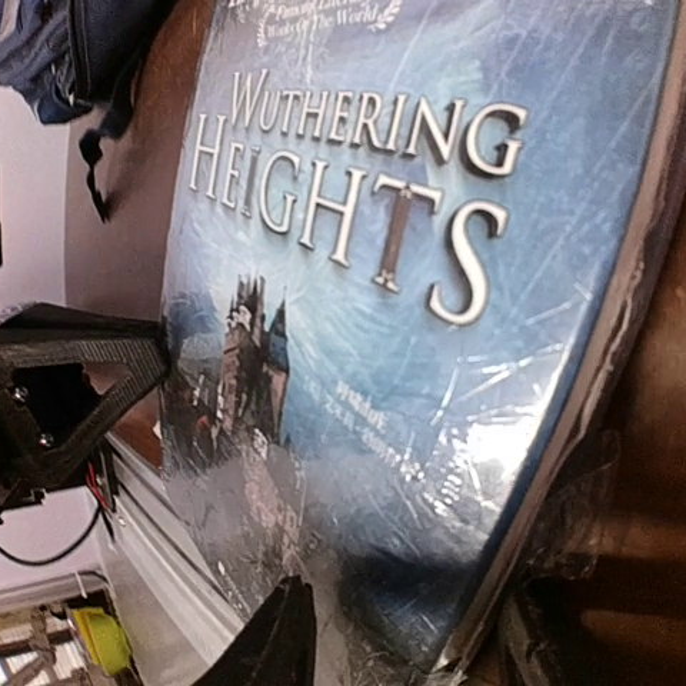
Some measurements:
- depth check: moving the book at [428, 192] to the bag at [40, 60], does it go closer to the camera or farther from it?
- farther
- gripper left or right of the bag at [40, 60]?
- right
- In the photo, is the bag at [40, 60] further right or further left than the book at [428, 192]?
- left
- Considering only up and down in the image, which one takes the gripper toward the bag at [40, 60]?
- up
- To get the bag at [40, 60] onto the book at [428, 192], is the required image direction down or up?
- down
